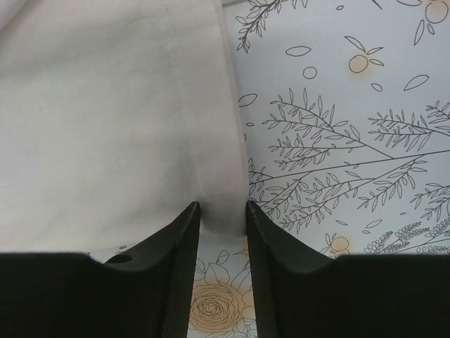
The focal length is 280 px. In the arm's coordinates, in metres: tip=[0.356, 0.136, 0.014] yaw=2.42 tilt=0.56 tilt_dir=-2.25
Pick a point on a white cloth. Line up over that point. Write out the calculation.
White cloth: pixel (121, 132)
Where the gripper would land: (222, 205)
Offset right in the image ≈ -0.051 m
Offset up in the image ≈ 0.040 m
Image right, in the arm's axes = (cos(yaw), sin(yaw)) = (cos(2.42), sin(2.42)) = (-0.751, 0.661)
Image up, in the arm's axes = (-sin(yaw), cos(yaw)) = (-0.661, -0.751)
Move = offset right · image right + offset up · image up = -0.051 · (-0.751, 0.661) + 0.040 · (-0.661, -0.751) = (0.012, -0.064) m
Goal = tip + move = (0.356, 0.136) + (0.012, -0.064) = (0.368, 0.072) m
Length of the move = √(0.012² + (-0.064)²) = 0.065 m
Lined up before moving (within 0.02 m)? 0.065 ≥ 0.02, so no
